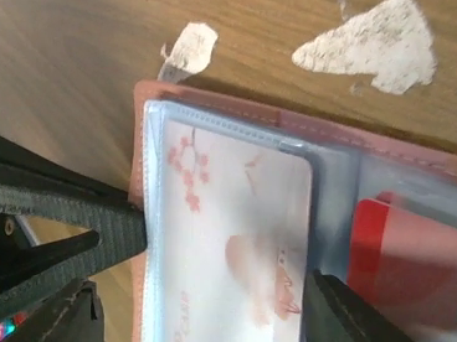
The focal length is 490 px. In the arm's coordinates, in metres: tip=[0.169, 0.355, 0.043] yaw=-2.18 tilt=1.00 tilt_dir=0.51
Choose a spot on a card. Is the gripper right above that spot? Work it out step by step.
Card: at (234, 205)
Spot straight below the gripper: (282, 280)
Error right in the picture ≈ -0.015 m
Error up in the picture ≈ 0.014 m
Picture right, in the arm's axes = (cos(yaw), sin(yaw)) = (cos(-2.18), sin(-2.18)) = (-0.572, -0.820)
Picture up, in the arm's axes = (-sin(yaw), cos(yaw)) = (0.820, -0.572)
Move = error right * picture right + error up * picture up = -0.015 * (-0.572, -0.820) + 0.014 * (0.820, -0.572) = (0.020, 0.004) m
Goal = tip + move = (0.169, 0.355) + (0.020, 0.004) = (0.189, 0.359) m
Distance to move = sqrt(0.020^2 + 0.004^2) = 0.02040 m
Lined up (within 0.02 m)? 0.02040 >= 0.02, so no
